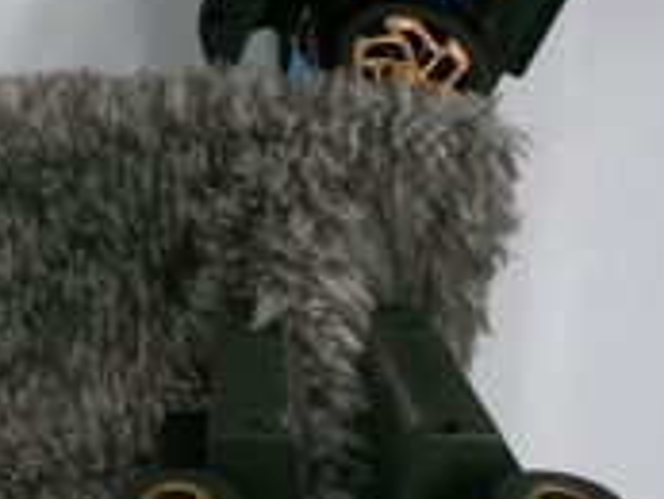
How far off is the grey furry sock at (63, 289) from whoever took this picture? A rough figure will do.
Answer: around 11 cm
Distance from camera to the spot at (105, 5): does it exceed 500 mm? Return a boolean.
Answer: false
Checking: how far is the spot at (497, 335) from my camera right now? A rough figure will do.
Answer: around 18 cm
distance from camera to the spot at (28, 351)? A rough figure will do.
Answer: around 11 cm
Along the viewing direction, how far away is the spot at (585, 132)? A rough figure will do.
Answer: around 21 cm
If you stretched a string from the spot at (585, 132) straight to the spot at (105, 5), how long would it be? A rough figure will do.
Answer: around 12 cm
